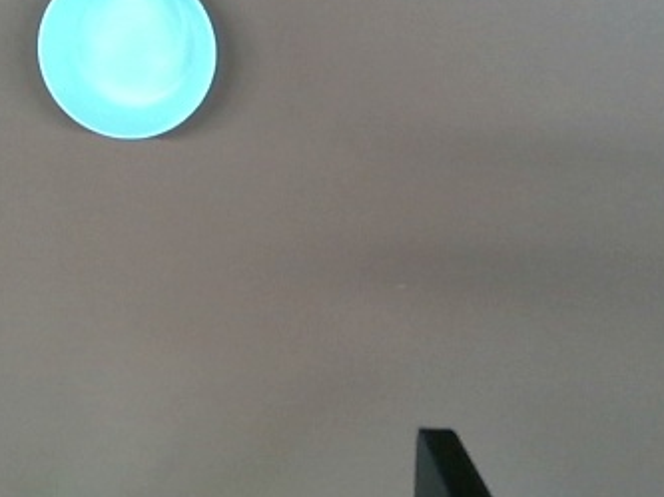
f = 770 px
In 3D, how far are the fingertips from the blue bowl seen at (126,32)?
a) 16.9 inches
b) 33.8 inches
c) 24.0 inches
a)

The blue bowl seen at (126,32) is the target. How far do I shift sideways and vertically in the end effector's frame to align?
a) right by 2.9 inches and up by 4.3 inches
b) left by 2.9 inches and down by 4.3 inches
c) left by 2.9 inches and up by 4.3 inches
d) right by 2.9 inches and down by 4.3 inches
c)

